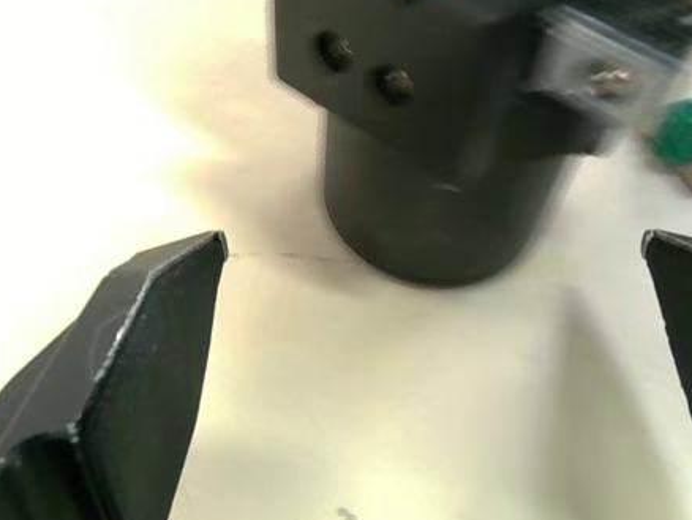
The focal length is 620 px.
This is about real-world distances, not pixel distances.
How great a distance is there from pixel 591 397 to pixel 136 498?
73 mm

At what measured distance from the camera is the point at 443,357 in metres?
0.11

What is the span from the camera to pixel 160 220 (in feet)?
0.40

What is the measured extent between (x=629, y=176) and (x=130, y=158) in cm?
11.1

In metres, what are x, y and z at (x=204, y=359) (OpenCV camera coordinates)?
(-0.021, 0.014, 0.094)

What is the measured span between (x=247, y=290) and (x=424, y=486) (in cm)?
4.6

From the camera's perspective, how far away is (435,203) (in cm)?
9.6

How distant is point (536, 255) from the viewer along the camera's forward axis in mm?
123

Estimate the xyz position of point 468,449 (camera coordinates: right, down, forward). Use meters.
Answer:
(0.019, 0.030, 0.099)

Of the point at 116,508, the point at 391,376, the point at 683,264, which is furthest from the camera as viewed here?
the point at 391,376

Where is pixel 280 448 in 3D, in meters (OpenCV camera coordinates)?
(-0.010, 0.029, 0.098)

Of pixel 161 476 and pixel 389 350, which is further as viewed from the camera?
pixel 389 350

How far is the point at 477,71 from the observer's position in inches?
2.55

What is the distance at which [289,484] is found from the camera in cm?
9.5

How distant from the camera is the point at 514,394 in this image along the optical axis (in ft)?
0.34

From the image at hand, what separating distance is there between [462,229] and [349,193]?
0.066 feet

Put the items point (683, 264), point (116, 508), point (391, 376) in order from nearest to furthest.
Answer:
point (116, 508) → point (683, 264) → point (391, 376)

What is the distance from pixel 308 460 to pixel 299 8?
0.07m

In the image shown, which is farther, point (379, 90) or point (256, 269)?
point (256, 269)

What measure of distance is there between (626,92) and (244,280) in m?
0.07

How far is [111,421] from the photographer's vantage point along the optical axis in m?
0.06

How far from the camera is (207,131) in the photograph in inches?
5.39

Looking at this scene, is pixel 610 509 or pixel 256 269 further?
pixel 256 269
